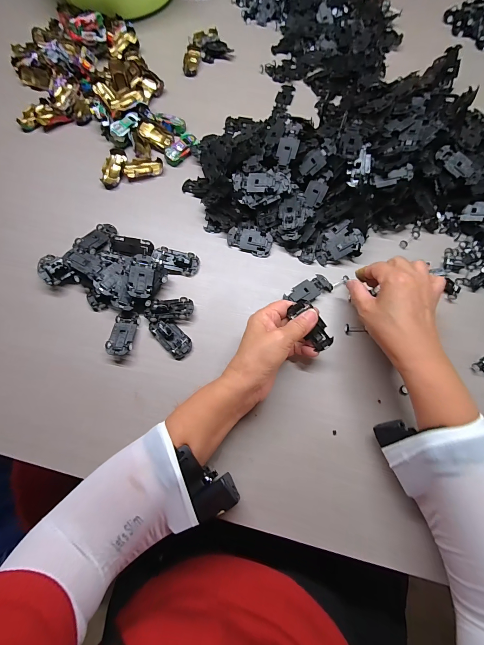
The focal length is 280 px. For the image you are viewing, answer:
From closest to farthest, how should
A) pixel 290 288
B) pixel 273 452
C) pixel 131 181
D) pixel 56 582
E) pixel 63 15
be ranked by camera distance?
pixel 56 582
pixel 273 452
pixel 290 288
pixel 131 181
pixel 63 15

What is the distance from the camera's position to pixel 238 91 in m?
0.532

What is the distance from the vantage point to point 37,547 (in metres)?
0.244

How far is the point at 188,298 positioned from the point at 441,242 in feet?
1.239

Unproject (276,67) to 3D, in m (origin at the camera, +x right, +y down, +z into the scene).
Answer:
(0.065, -0.486, 0.538)

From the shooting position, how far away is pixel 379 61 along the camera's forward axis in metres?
0.512

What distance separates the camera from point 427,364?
10.57 inches

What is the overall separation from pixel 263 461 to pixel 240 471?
2.9 centimetres

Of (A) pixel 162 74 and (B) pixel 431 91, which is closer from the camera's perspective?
(B) pixel 431 91

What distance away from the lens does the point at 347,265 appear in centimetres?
40.8

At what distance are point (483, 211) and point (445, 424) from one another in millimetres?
327

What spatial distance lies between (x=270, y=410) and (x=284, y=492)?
0.087 metres

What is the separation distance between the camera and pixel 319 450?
0.329 meters

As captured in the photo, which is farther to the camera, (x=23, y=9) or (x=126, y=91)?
(x=23, y=9)

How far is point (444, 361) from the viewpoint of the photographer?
0.893 ft

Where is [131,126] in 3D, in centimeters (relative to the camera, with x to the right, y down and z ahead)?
(-18.4, -32.8, 47.2)

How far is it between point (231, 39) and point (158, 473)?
0.774 meters

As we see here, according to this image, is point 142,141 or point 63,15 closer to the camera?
point 142,141

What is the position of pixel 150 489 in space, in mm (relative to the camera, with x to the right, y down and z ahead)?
(-86, 156, 264)

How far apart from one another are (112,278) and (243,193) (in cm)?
21.8

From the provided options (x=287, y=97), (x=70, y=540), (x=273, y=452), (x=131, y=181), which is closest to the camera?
(x=70, y=540)

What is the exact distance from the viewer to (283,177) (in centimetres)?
39.8

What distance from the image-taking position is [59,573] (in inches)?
8.84
